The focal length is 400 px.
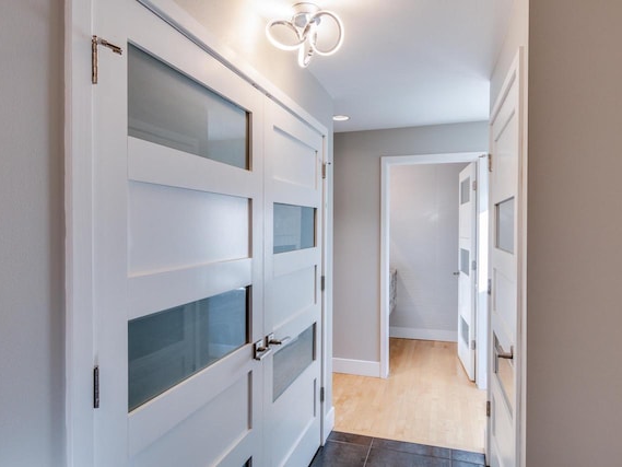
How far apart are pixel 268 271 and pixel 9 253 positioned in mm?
1098

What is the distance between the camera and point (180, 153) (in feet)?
3.97

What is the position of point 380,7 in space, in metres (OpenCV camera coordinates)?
(0.29, -0.93, 1.66)

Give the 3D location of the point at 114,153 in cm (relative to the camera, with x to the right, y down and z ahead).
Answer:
(-47, -19, 97)

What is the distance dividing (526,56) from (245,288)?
4.30ft

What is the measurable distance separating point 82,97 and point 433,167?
4549 mm

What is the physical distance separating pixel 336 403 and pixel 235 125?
2533 mm

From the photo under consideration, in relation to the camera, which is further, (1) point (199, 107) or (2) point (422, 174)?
(2) point (422, 174)

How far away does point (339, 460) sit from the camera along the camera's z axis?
2.46 metres

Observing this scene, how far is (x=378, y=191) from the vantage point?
3815 millimetres

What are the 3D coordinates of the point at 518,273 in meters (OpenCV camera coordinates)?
(0.76, 0.15, 1.47)

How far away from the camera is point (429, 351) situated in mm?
4595

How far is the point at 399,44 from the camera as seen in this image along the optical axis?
201 cm

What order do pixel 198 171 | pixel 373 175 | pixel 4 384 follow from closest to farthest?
1. pixel 4 384
2. pixel 198 171
3. pixel 373 175

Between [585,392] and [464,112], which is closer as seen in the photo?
[585,392]

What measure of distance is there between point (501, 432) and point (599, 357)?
0.96 m

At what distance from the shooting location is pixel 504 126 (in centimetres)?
189

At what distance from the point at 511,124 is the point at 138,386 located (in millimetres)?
1699

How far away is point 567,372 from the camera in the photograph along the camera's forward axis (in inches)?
52.7

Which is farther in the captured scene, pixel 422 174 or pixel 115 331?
pixel 422 174

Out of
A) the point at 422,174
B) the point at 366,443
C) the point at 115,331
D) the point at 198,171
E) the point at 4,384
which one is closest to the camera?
the point at 4,384

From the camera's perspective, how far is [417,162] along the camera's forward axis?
3.72 meters

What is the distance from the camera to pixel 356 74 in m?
2.43
